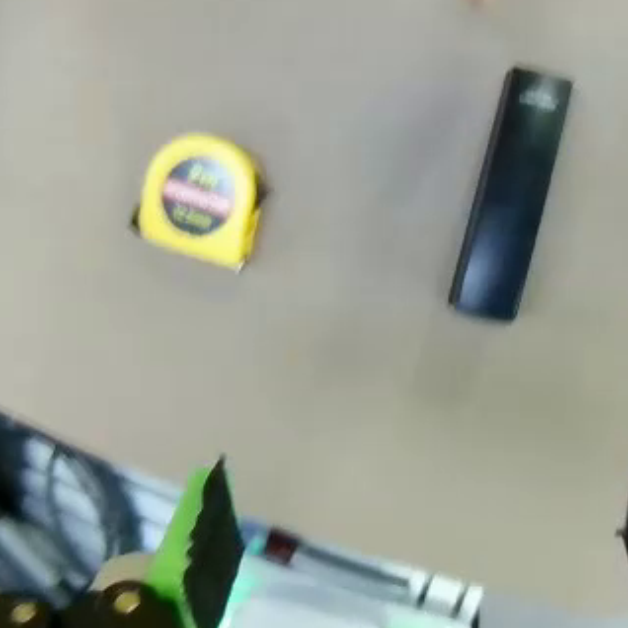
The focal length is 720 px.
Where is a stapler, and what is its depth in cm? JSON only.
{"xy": [508, 188], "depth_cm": 30.8}
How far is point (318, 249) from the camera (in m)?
0.360
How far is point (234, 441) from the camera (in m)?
0.376
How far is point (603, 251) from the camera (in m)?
0.351
